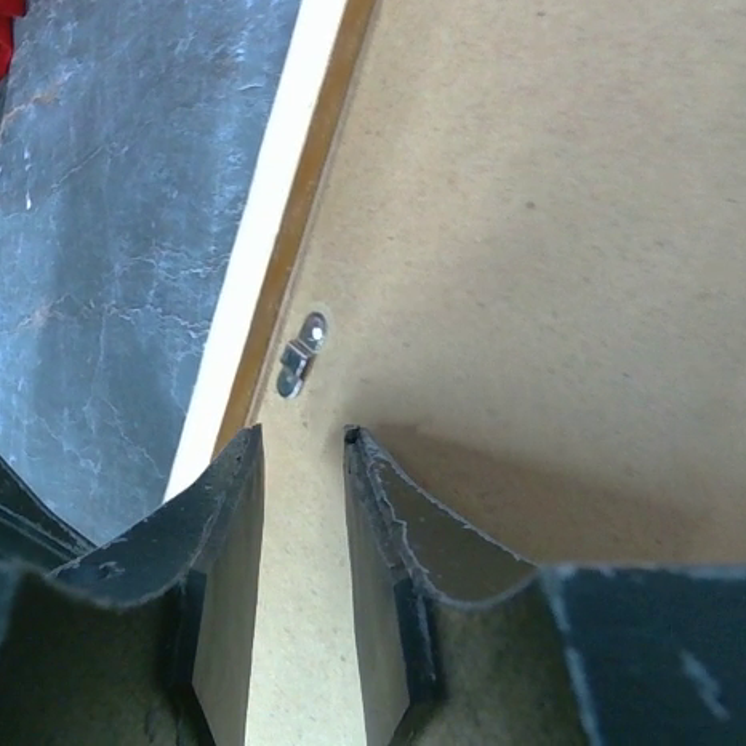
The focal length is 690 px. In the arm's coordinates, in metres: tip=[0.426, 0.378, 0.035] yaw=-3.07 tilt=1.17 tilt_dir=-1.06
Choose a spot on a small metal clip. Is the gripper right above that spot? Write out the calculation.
Small metal clip: pixel (301, 349)
Going straight down, the gripper lands at: (338, 441)
Offset right in the image ≈ -0.010 m
Offset up in the image ≈ 0.022 m
Image right, in the arm's axes = (cos(yaw), sin(yaw)) = (cos(-3.07), sin(-3.07)) = (-0.997, -0.072)
Image up, in the arm's axes = (-sin(yaw), cos(yaw)) = (0.072, -0.997)
Move = offset right · image right + offset up · image up = -0.010 · (-0.997, -0.072) + 0.022 · (0.072, -0.997) = (0.012, -0.021) m
New position = tip + move = (0.426, 0.378) + (0.012, -0.021) = (0.438, 0.357) m
Distance to move = √(0.012² + (-0.021)²) = 0.024 m
Lined up (within 0.02 m)? 0.024 ≥ 0.02, so no
